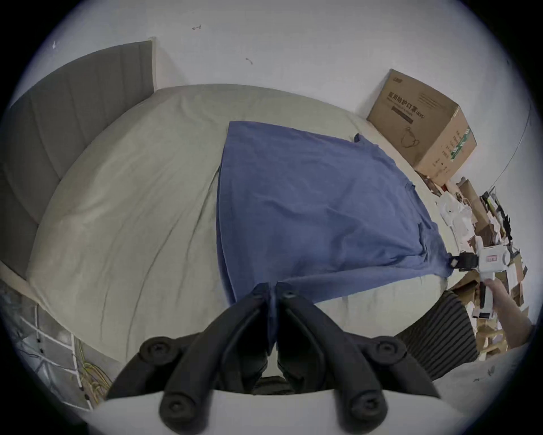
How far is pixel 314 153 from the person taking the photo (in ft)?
1.225

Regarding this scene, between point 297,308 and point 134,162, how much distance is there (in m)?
0.394

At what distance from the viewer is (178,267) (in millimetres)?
174

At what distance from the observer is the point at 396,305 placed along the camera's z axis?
0.196m

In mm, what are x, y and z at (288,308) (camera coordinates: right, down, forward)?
(9, 47, 76)

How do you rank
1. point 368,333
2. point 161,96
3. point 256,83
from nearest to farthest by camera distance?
point 368,333
point 161,96
point 256,83

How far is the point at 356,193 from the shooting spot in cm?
32.0

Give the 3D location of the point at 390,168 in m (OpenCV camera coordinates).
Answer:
(0.425, -0.180, 0.457)

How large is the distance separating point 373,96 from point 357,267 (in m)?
1.284

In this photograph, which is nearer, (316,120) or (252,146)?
(252,146)

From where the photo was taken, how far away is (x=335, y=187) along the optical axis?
1.035ft

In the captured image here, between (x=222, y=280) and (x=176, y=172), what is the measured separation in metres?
0.213

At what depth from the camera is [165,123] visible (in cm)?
35.7

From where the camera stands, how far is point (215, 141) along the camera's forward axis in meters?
0.333

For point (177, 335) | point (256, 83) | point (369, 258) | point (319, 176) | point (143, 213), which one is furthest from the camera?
point (256, 83)

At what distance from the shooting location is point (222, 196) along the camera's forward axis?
24.2 cm

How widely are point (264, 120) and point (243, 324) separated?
523 millimetres

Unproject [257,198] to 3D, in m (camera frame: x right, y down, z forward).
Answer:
(-0.022, -0.032, 0.253)

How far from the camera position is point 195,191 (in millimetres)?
244

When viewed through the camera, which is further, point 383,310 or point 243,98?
point 243,98

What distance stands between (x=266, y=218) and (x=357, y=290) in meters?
0.176

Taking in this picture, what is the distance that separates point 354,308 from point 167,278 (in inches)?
9.99

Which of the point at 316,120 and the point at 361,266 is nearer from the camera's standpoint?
the point at 361,266
